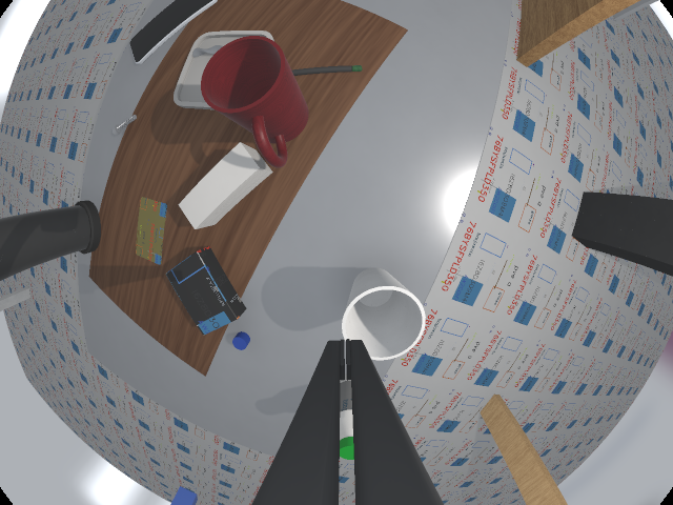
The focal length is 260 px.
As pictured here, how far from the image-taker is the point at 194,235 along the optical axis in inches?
11.23

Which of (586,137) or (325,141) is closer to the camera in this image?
(325,141)

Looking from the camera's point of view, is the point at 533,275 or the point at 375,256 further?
the point at 533,275

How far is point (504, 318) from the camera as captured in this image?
0.972m

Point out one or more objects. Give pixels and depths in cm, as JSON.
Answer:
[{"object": "box", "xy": [206, 290], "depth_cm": 26.6}, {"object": "card", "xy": [150, 229], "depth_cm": 28.5}, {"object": "block", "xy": [224, 186], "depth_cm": 22.7}, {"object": "mug", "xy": [247, 83], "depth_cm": 19.9}, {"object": "cap", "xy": [241, 341], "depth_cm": 29.7}, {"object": "pen", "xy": [327, 69], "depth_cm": 23.2}]

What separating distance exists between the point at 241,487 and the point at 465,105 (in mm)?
2638

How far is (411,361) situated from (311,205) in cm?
99.2

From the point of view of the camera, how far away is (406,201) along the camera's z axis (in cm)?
26.8

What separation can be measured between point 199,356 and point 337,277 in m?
0.246

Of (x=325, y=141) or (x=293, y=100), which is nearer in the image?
(x=293, y=100)

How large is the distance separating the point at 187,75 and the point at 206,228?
21.1cm

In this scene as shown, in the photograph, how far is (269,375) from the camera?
32.4 centimetres

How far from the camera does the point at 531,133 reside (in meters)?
0.792

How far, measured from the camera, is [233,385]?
13.13 inches

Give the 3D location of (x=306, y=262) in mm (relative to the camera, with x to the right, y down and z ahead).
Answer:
(-34, 11, 287)

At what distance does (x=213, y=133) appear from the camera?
258 mm

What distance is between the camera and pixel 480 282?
94.1 centimetres

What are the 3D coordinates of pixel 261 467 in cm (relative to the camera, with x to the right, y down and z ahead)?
(-52.6, 150.4, 128.4)
